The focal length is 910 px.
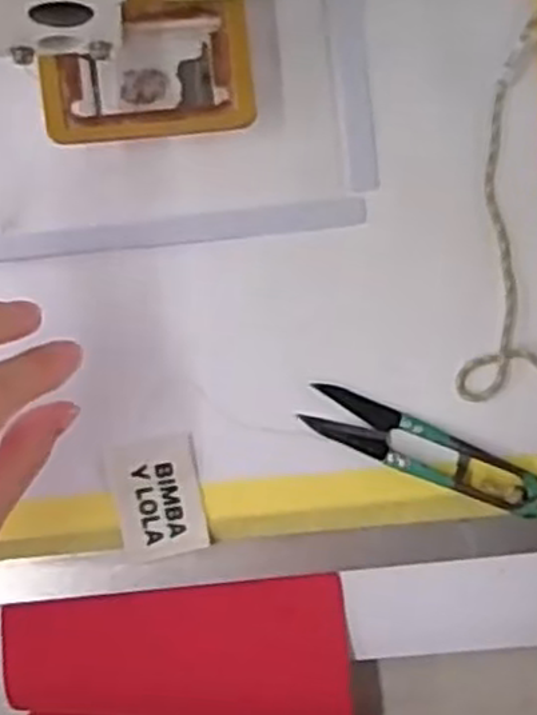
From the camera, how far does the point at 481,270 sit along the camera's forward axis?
0.377m

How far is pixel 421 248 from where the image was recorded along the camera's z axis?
0.380 m

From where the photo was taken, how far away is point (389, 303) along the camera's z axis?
0.379 meters

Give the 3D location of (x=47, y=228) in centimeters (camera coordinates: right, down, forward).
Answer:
(-9.0, -5.2, 38.8)

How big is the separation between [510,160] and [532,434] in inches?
4.44

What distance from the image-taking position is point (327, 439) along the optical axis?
37.4 centimetres

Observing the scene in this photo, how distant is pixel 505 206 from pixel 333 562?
0.163 m

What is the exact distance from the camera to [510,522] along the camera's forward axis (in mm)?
370

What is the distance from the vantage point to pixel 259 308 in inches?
14.82

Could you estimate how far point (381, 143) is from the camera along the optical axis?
0.382 metres

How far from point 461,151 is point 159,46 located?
0.129 meters

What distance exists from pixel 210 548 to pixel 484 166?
0.194 meters

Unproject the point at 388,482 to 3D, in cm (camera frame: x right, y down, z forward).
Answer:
(4.9, 5.1, 36.8)

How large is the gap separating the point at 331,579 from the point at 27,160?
0.212 meters

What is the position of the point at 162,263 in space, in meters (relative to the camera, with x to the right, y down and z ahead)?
(-0.042, -0.037, 0.376)

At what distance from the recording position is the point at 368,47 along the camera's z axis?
38.6cm

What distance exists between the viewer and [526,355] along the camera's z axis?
0.370 m

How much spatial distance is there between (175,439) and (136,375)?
0.099 feet
